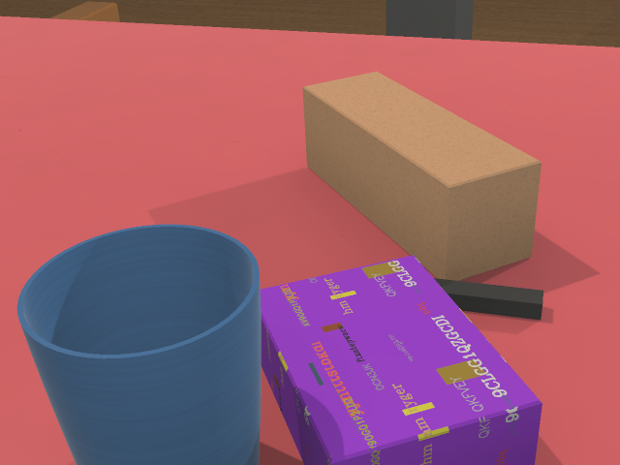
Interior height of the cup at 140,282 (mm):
73
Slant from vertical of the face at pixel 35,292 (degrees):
3
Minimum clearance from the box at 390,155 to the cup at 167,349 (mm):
113
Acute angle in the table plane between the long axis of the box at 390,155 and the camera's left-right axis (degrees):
65
